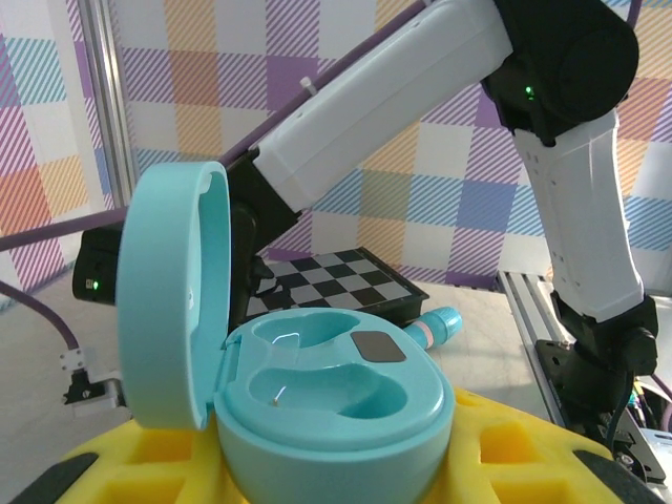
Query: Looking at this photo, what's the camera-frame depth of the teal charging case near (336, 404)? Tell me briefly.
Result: Maybe 6.8 cm.
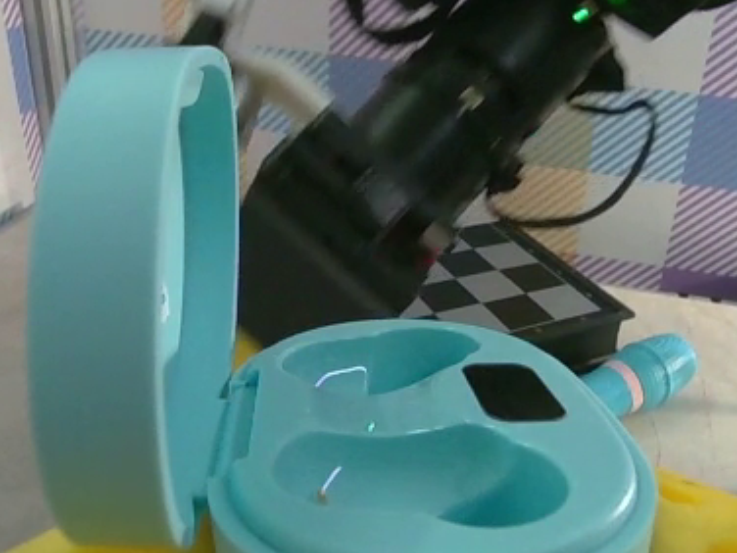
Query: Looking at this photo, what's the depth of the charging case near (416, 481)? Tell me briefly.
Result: Maybe 7.1 cm.
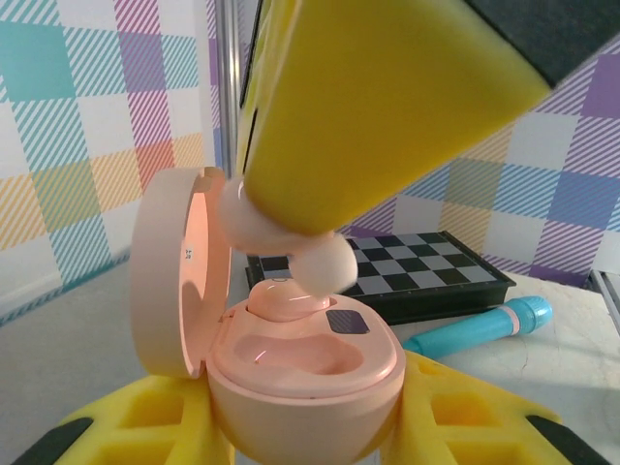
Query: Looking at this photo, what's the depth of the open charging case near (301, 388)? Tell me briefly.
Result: Maybe 6.1 cm.
